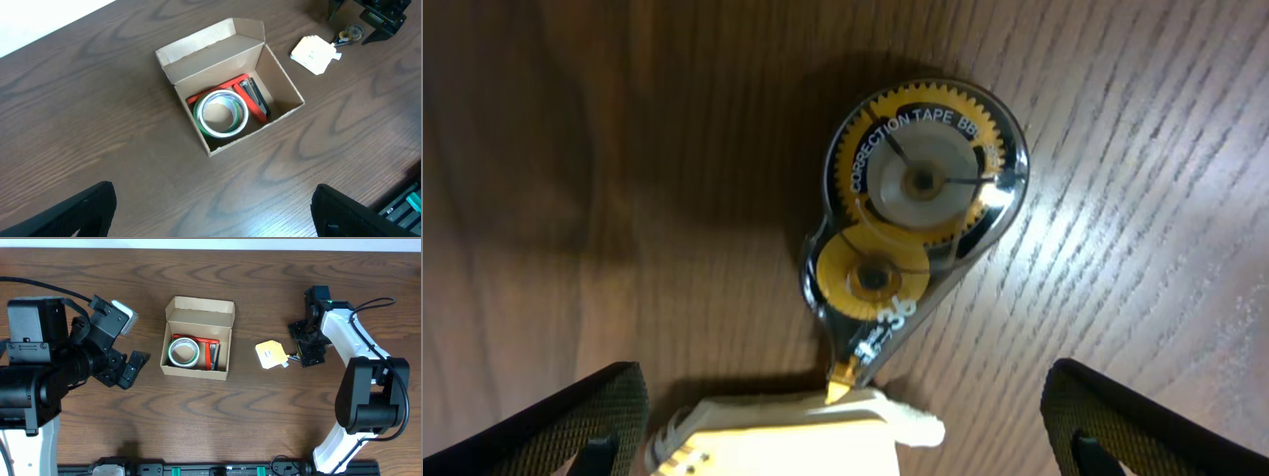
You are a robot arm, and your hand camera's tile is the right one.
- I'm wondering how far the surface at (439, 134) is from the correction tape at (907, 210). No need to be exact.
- Roughly 122mm in a straight line.
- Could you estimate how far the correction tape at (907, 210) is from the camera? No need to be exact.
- The depth is 105mm.
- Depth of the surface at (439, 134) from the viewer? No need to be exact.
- 111mm, roughly.
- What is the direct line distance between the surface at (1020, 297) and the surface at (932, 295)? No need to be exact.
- The distance is about 33mm.
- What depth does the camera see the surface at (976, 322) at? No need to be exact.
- Around 134mm.
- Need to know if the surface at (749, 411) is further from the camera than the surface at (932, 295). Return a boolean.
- True
